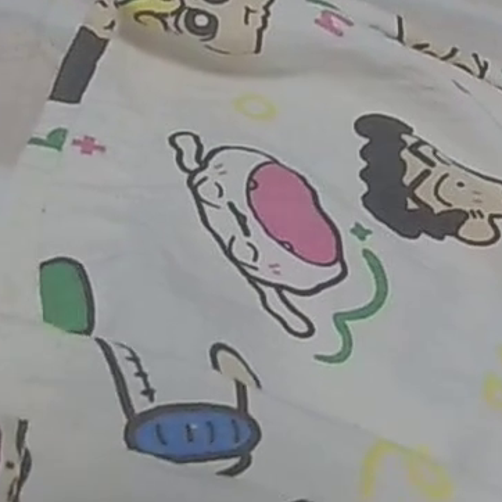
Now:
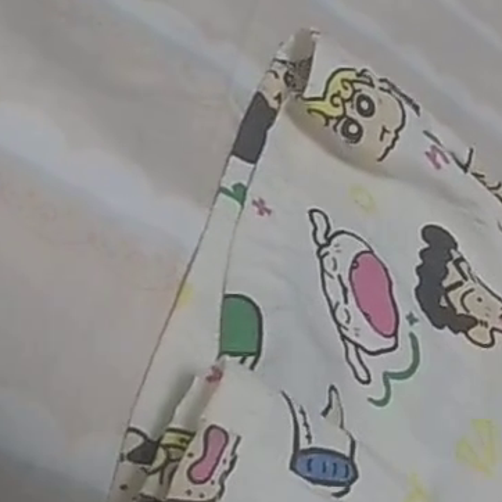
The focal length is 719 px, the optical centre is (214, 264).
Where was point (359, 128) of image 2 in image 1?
[212, 17]
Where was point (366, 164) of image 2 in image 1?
[247, 65]
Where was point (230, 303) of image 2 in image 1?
[49, 271]
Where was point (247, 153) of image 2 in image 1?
[69, 94]
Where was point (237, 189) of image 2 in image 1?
[53, 135]
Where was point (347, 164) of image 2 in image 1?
[222, 74]
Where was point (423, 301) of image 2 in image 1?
[379, 210]
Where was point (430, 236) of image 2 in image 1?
[369, 128]
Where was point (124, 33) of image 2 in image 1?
out of view
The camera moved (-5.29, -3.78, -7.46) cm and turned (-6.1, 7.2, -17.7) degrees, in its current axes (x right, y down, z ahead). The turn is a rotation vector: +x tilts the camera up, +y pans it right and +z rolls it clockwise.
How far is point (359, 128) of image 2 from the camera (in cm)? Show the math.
In image 1: (212, 17)
Lens distortion: too large to triangulate
Depth by eye ≈ 25.6 cm
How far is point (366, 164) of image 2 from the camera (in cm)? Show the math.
In image 1: (247, 65)
Lens distortion: small
Without the rotation = (247, 65) rotated by (6.1, -7.2, 17.7) degrees = (230, -12)
Disparity in y = -12 − 164 = -176 px
Pixels from centre = -12 − 264 = -276 px
Depth = (focal length × move down − pixels from centre × move ahead) ÷ disparity = (719 × (-3.78) − (-276) × (-7.46)) ÷ (-176) = (-2717.82 − 2058.96) ÷ (-176) = -4776.78 ÷ (-176) = 27.1 cm
